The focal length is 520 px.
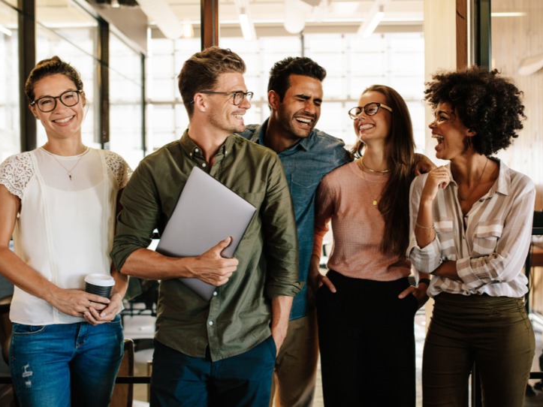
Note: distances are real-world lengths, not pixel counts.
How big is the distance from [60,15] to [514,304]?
6000 mm

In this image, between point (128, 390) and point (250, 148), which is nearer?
point (250, 148)

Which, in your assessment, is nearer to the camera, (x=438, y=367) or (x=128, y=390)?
(x=438, y=367)

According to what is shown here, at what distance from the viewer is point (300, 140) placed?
2108 mm

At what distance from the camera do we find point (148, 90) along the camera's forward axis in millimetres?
3008

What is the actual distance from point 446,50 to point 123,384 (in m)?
2.55

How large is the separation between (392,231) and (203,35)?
1.22m

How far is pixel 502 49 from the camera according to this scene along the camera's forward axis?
18.0 ft

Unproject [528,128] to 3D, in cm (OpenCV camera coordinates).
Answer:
(253, -75, 515)

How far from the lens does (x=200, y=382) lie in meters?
1.57

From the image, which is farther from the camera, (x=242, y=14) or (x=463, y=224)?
(x=242, y=14)

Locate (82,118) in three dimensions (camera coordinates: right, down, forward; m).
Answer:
(-0.62, -0.28, 1.71)

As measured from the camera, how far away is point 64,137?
1.68 metres

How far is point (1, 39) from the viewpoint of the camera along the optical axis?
15.4 feet

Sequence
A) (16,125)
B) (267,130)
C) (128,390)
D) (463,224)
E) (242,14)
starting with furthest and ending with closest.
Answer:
(242,14) → (16,125) → (128,390) → (267,130) → (463,224)

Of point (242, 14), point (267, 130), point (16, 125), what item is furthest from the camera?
point (242, 14)

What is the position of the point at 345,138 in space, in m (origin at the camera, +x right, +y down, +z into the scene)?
(1.95, -1.73, 13.83)

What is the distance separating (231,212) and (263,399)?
582mm

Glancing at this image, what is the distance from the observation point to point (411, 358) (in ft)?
6.22

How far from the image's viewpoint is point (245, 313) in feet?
5.20

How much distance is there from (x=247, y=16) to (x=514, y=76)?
3.12m

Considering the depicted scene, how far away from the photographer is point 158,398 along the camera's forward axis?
1566 mm

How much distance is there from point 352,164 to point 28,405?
1.39 m
